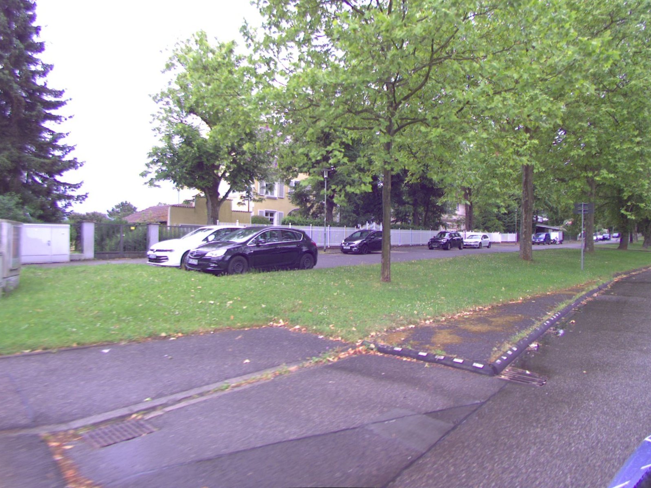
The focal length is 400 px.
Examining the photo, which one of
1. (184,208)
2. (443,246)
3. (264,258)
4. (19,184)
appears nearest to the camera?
(264,258)

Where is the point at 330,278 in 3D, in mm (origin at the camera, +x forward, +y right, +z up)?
(10798, 155, -895)

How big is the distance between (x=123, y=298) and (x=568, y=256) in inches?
997

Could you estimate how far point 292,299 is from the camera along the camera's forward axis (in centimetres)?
840

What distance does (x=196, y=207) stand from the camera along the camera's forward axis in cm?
2732

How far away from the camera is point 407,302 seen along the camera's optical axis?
27.3 feet

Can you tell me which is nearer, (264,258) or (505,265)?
(264,258)

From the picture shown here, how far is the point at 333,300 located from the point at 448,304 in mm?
2378

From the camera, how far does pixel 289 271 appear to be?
1173 cm

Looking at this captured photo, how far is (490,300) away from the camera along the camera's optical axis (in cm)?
901

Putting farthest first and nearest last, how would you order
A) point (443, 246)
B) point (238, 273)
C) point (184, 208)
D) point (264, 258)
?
point (443, 246) → point (184, 208) → point (264, 258) → point (238, 273)

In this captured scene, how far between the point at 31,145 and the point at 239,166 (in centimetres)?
982

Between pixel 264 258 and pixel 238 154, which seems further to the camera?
pixel 238 154

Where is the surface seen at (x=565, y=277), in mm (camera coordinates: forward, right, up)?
(13077, 7859, -1061)

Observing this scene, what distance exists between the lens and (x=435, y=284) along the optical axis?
10.8 m

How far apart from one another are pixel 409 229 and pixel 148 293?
33009 mm

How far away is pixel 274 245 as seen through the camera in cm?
1230

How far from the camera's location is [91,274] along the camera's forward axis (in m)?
10.7

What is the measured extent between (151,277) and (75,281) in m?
1.70

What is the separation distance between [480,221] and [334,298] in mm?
61058

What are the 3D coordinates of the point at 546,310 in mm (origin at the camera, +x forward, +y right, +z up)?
(8249, 4551, -1312)

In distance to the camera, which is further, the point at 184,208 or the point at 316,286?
the point at 184,208

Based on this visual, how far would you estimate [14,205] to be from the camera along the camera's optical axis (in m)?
18.0
